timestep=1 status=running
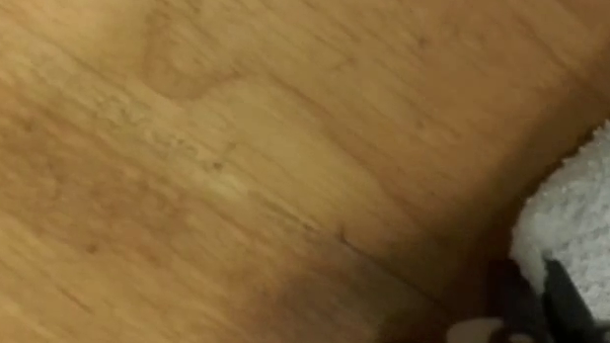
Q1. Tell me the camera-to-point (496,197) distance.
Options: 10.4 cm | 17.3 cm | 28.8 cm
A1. 17.3 cm

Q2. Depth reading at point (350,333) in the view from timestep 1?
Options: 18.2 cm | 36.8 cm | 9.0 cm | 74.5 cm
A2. 18.2 cm

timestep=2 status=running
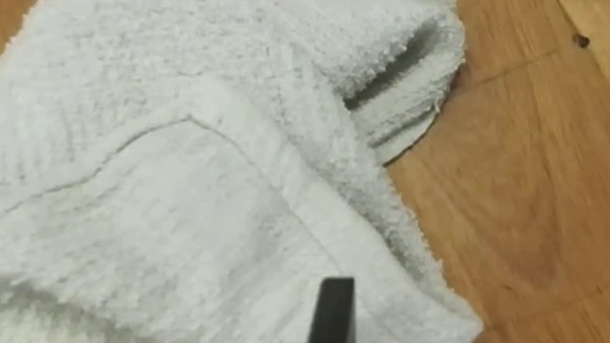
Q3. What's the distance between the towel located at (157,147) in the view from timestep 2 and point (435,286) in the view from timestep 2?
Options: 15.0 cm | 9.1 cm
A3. 9.1 cm

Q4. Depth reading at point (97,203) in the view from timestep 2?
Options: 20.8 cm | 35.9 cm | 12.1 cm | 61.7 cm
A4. 20.8 cm

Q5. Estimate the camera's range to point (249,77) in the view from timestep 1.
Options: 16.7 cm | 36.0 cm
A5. 16.7 cm

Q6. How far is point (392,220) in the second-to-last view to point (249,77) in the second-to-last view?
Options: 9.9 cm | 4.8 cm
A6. 4.8 cm

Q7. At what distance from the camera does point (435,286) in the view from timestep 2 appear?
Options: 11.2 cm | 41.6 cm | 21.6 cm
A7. 21.6 cm

